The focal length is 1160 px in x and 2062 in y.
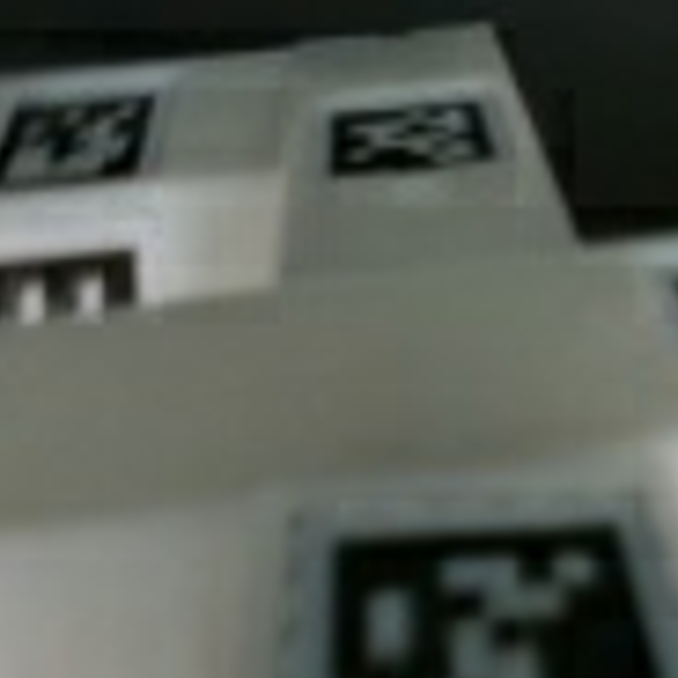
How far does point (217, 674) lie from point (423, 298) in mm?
31

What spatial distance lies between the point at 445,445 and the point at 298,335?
2.0 centimetres

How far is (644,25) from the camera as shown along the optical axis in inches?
7.10

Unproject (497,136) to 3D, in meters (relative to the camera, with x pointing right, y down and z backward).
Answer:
(0.020, -0.015, -0.148)

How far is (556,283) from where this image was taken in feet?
0.355

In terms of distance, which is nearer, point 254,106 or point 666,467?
point 666,467

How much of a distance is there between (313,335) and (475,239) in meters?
0.028

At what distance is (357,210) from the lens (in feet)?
0.447

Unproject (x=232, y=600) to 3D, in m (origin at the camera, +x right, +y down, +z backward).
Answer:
(-0.008, 0.011, -0.087)

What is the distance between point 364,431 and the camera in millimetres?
94

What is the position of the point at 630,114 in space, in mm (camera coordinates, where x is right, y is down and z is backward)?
(46, -20, -183)

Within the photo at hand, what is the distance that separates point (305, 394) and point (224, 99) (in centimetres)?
7.6

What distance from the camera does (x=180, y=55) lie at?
182 mm

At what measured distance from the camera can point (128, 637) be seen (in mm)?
87

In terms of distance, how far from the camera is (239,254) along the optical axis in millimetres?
153

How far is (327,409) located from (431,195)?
4.3 cm

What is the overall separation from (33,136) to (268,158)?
3.5cm

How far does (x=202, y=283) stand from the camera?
6.03 inches

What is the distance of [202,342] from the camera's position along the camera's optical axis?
10.5cm
